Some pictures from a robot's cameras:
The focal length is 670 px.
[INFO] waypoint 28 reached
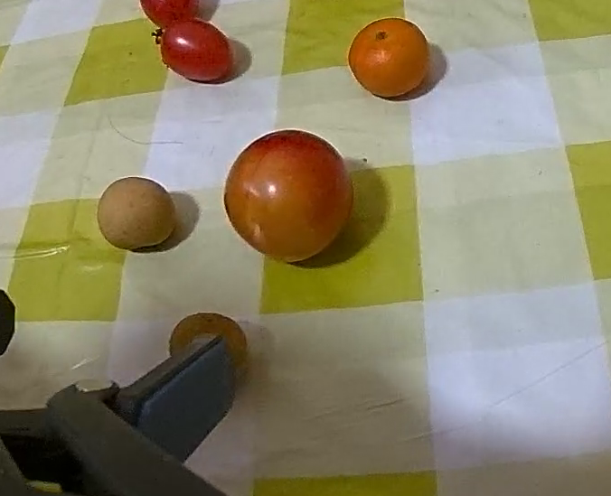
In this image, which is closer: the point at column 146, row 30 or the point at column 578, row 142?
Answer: The point at column 578, row 142.
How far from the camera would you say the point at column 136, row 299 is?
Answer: 24.8 cm.
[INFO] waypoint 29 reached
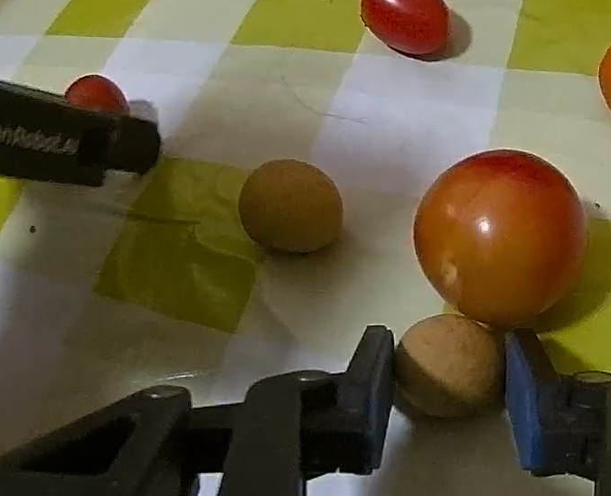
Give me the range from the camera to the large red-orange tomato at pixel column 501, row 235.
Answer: 14.9 cm.
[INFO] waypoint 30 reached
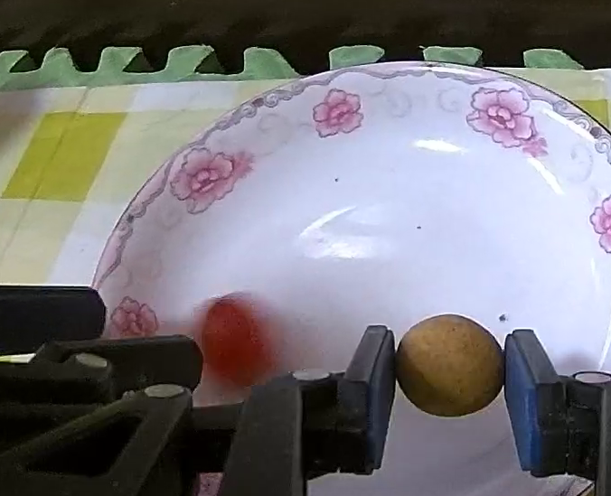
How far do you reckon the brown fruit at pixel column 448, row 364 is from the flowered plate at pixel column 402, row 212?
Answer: 11.2 cm.
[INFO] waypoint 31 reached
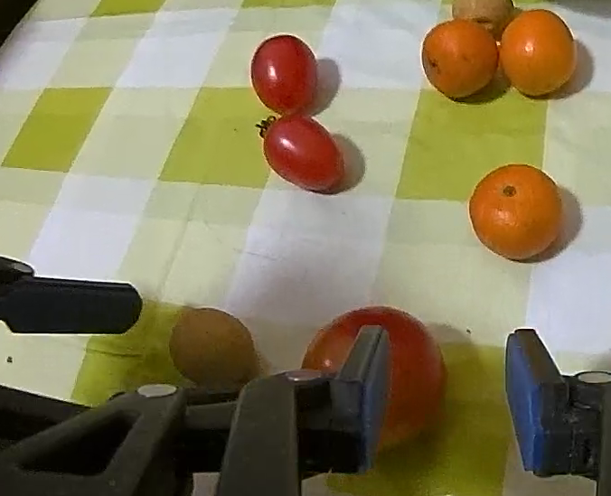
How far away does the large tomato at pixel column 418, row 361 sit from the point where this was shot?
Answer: 19.2 cm.
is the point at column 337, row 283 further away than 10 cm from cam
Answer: Yes.
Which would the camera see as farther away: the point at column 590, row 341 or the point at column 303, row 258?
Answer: The point at column 303, row 258.
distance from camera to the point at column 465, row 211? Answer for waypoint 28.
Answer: 23.4 cm.
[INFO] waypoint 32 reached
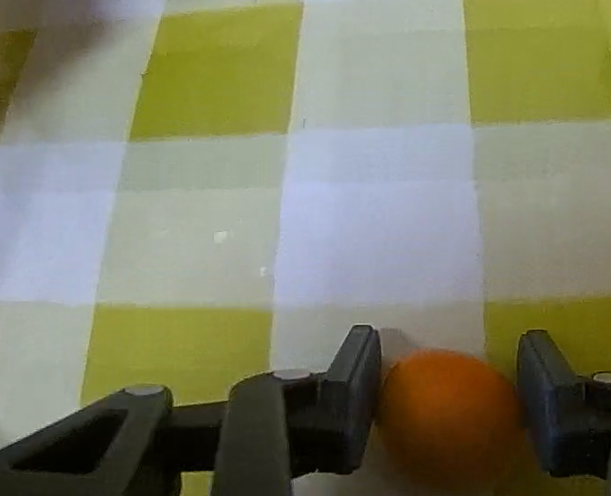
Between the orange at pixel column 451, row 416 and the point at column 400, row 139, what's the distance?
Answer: 10.5 cm.
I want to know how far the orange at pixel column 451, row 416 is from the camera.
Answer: 12.7 cm.
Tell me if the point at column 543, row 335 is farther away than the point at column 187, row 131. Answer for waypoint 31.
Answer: No.
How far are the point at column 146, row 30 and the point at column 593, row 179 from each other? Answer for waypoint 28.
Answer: 23.1 cm.
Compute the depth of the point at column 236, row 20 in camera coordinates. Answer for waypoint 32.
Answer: 24.1 cm.
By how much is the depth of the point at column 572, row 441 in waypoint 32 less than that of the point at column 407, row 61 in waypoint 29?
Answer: 13.9 cm.
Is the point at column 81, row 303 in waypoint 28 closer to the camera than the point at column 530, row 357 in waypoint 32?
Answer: No.
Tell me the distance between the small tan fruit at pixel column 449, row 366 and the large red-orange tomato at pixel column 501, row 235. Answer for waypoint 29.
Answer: 3.2 cm.
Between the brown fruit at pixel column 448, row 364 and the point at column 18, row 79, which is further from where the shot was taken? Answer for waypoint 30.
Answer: The point at column 18, row 79.
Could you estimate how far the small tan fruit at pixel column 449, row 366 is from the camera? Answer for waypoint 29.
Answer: 14.2 cm.
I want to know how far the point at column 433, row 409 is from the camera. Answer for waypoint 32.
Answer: 12.9 cm.
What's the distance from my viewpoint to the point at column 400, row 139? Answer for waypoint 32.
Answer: 20.8 cm.
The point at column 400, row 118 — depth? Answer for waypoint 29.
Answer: 22.1 cm.
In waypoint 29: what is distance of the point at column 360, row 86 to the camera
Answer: 23.3 cm.
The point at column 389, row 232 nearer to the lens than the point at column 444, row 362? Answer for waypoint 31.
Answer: No.
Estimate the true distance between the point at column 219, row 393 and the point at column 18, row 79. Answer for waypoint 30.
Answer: 26.4 cm.
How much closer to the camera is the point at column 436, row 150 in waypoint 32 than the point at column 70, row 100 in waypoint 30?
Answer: 14.5 cm.
